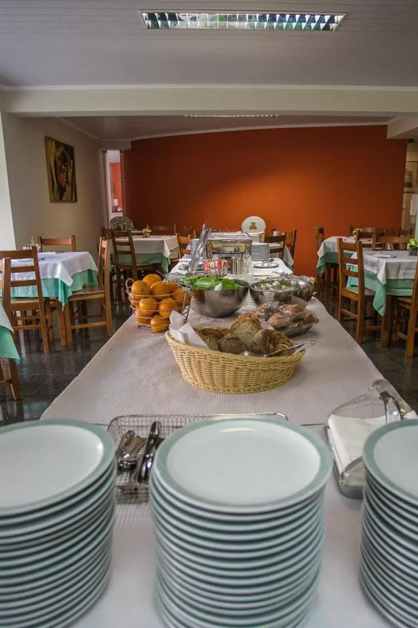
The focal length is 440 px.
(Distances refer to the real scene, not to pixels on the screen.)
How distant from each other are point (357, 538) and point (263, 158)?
825 centimetres

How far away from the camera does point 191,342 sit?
3.63 feet

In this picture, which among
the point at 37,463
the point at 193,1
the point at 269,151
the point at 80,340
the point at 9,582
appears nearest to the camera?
the point at 9,582

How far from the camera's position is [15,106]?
520 centimetres

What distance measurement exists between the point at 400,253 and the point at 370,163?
13.7 feet

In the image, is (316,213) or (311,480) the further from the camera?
(316,213)

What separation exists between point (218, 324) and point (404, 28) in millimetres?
3142

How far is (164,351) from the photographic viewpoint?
1410mm

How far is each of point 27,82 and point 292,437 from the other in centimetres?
555

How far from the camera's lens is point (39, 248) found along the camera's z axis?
16.3 ft

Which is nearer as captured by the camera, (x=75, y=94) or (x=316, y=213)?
(x=75, y=94)

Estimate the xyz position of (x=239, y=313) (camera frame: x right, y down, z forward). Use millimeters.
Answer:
(121, -2, 1698)

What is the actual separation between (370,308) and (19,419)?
423cm

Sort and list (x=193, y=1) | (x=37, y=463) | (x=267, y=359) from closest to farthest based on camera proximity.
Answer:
(x=37, y=463)
(x=267, y=359)
(x=193, y=1)

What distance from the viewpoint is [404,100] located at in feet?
16.4

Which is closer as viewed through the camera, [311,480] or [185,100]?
[311,480]

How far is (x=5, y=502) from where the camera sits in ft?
1.52

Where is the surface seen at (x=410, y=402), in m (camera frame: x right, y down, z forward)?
(1.26, 0.55, 2.68)

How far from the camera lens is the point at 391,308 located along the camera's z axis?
3.83m

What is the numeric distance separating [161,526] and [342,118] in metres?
8.18

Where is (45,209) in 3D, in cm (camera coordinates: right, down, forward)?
(-225, -144, 624)

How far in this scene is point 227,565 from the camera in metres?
0.43

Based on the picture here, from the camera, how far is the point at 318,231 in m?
6.59
